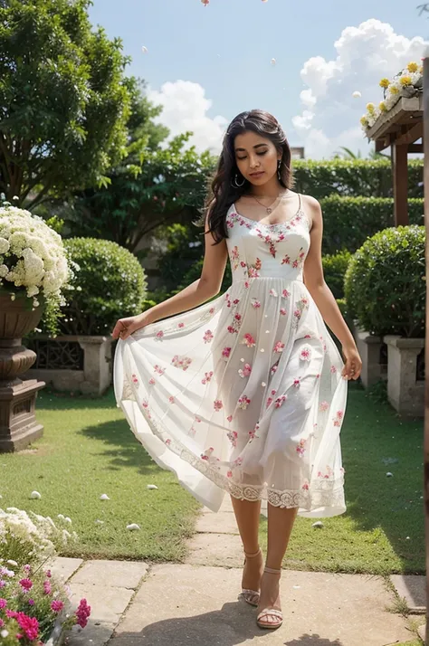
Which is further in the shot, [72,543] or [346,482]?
[346,482]

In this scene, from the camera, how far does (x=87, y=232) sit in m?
14.2

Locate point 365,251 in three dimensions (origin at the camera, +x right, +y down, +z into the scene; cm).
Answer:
(153, -72, 749)

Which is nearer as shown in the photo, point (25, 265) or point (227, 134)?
point (227, 134)

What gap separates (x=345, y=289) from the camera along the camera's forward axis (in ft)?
27.9

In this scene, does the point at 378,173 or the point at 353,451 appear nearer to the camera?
the point at 353,451

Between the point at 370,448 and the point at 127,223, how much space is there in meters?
9.46

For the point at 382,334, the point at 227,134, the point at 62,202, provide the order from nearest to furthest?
the point at 227,134 → the point at 382,334 → the point at 62,202

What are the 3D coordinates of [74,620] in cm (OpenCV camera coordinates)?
(-48, 101, 252)

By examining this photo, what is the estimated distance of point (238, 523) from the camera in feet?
9.85

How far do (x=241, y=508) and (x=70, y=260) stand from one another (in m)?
5.18

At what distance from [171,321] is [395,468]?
2.71 m

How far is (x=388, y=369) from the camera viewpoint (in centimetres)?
736

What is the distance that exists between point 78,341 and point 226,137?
5.59 m

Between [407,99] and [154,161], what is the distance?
842 centimetres

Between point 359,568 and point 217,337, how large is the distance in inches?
49.5

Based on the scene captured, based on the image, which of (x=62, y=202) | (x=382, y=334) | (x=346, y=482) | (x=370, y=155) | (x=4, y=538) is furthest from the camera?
(x=370, y=155)

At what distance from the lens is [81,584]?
10.2 feet

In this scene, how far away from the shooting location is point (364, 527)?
3.98m

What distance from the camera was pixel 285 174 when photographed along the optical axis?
10.7ft

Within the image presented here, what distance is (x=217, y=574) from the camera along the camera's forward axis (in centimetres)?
331

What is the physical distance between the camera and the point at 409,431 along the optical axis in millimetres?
6426

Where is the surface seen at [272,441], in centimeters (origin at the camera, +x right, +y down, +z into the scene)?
(22, 44, 274)
